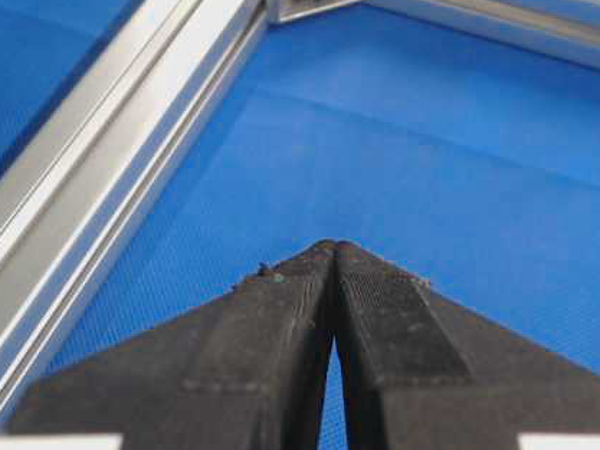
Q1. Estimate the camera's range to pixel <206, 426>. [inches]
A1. Looks like 2.8 inches.

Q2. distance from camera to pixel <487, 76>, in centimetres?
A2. Somewhere near 32.2 centimetres.

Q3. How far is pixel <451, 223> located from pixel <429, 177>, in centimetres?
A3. Around 1.9 centimetres.

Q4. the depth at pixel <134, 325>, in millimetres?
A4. Pixel <134, 325> sits about 251 millimetres away.

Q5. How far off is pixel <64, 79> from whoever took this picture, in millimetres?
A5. About 309 millimetres from the camera.

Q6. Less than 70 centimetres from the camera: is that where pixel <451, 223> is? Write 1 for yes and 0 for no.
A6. 1

